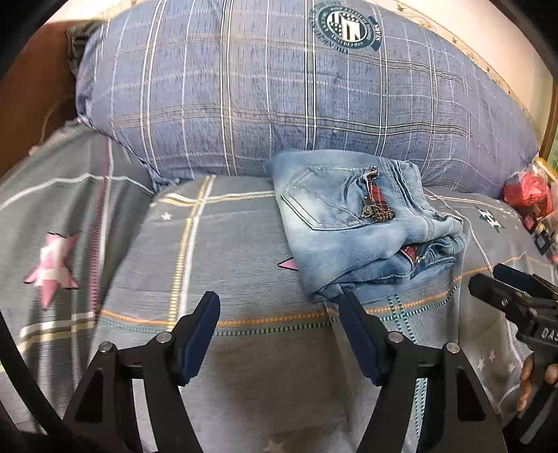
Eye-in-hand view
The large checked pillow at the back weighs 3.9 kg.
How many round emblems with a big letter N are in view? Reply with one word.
One

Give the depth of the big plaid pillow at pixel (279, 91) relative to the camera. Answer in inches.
approx. 11.9 inches

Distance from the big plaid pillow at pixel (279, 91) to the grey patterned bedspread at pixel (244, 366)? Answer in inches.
approx. 15.2 inches

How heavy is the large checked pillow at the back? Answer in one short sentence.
The large checked pillow weighs 3.9 kg.

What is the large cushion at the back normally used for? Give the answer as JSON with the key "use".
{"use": "resting or leaning on"}

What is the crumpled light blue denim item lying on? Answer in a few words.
On the grey patterned cover

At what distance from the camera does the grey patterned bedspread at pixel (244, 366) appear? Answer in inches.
approx. 5.8 inches

